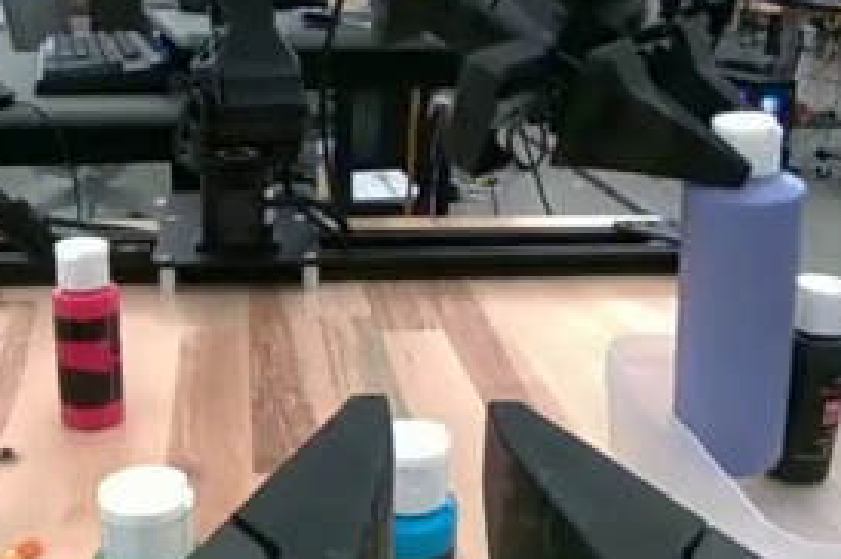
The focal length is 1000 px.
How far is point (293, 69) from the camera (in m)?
0.72
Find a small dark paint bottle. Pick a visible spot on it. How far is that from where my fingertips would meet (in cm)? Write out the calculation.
Where the fingertips would meet: at (441, 439), depth ~ 10.9 cm
Small dark paint bottle: at (821, 339), depth ~ 47.0 cm
Forward = object depth - fingertip depth = 47.0 - 10.9 = 36.1 cm
Right of the fingertips ~ 21.5 cm
Down from the fingertips ~ 1.4 cm
Total distance = sqrt(forward**2 + right**2 + down**2) = sqrt(36.1**2 + 21.5**2 + 1.4**2) = 42.0 cm
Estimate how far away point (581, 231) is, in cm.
87.8
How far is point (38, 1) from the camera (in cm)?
273.9
